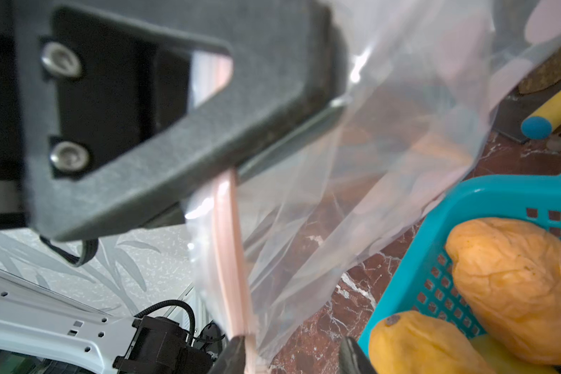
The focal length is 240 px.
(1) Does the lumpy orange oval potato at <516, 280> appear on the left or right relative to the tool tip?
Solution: right
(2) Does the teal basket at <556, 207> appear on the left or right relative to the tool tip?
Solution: right
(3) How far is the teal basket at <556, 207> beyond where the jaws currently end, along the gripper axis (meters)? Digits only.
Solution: 0.072
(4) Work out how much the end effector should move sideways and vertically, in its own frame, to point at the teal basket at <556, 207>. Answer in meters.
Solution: right 0.165; up 0.023
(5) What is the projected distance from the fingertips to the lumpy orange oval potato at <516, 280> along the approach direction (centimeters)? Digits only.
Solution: 4.6
